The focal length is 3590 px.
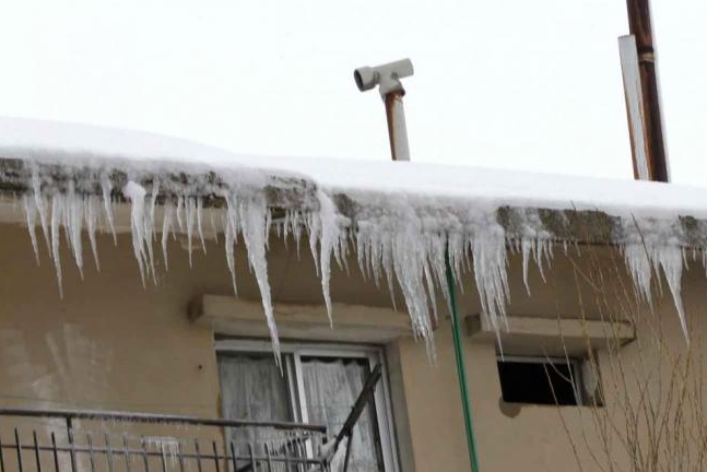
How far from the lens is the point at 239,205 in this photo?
1643 cm

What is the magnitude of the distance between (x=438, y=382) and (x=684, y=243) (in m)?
1.58

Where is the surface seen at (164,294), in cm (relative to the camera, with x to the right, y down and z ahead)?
(-96, 30, 1818)

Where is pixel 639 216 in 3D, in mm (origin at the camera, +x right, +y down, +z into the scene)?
(1488, -99, 18649)

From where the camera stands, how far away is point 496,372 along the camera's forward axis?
19.9 meters

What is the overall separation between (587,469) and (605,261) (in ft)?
3.91

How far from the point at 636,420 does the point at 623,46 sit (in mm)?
8520

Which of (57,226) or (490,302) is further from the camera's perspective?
(490,302)

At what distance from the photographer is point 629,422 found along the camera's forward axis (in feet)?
61.8

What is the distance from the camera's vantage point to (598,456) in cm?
1980

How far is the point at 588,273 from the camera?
2013 centimetres

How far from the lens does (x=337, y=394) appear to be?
1939 cm

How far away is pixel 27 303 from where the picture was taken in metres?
17.5

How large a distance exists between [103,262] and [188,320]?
1.91 ft

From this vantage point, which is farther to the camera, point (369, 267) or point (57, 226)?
point (369, 267)

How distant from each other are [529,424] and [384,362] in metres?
0.87

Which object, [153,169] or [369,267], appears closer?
[153,169]

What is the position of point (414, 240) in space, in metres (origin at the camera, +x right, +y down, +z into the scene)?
(0.30, 0.02, 17.47)

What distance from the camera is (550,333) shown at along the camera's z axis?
20.1 m

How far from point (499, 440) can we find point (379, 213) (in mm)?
2645

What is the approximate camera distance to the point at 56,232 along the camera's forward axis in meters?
16.1
